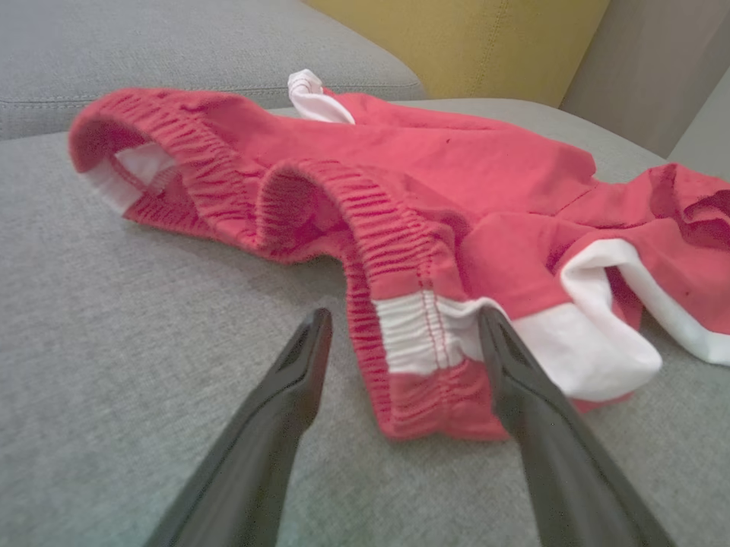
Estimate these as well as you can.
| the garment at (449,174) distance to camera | 178 mm |
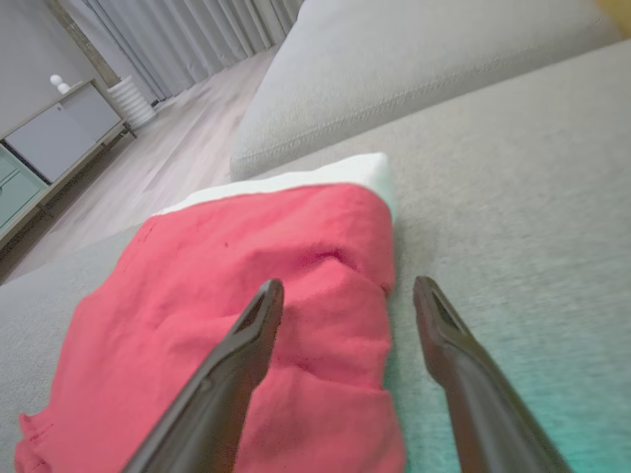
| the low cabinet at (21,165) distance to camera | 1922 mm |
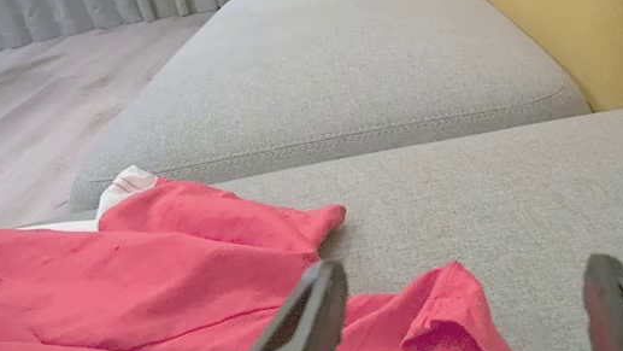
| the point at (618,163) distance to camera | 337 mm |
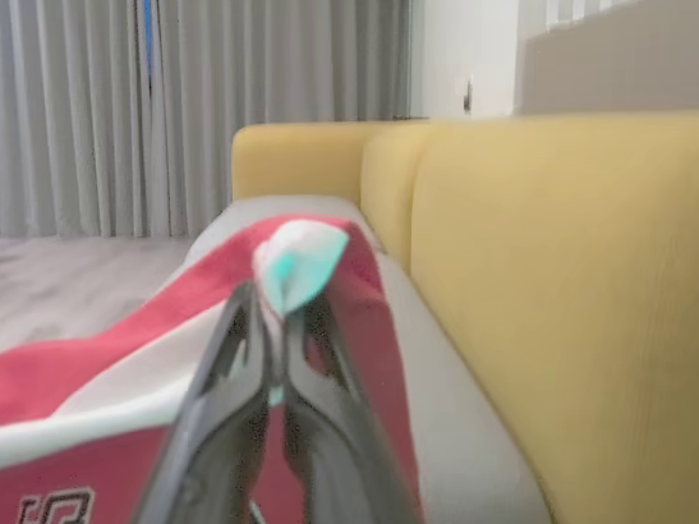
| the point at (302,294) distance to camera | 94 mm |
